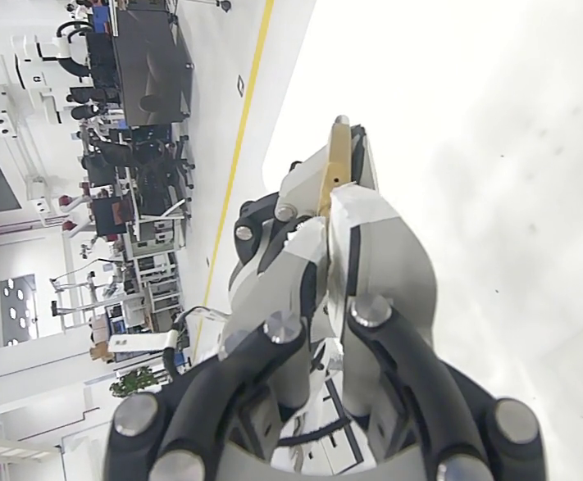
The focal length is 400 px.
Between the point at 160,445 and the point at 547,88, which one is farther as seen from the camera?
the point at 547,88

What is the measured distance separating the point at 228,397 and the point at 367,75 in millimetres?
415

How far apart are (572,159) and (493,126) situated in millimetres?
66

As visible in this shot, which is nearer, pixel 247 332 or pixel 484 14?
pixel 247 332

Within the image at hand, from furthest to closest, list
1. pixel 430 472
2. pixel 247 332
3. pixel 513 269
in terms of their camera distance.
1. pixel 513 269
2. pixel 247 332
3. pixel 430 472

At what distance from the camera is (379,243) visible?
10.0cm

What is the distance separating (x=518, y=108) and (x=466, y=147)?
0.06m

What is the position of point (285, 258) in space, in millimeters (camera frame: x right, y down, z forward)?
(0, 5, 108)

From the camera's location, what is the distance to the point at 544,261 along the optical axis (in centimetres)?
29.0

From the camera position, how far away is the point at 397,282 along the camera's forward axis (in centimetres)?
9.9

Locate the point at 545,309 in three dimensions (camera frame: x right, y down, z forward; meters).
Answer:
(0.201, 0.054, 0.301)

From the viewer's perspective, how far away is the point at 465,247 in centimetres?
35.6

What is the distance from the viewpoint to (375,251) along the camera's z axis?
0.10m

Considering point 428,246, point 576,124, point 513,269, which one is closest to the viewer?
point 576,124

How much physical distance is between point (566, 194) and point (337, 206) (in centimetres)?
23.4

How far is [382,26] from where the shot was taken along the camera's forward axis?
38.0cm

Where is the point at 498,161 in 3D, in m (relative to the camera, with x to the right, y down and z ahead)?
(0.168, -0.063, 0.303)

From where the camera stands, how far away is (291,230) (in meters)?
0.19

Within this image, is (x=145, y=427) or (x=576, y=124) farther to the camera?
(x=576, y=124)

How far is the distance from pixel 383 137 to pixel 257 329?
37.4 cm

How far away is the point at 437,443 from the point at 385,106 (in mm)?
390

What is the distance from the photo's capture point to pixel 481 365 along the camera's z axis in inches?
14.82

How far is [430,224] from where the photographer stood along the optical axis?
38.9 cm
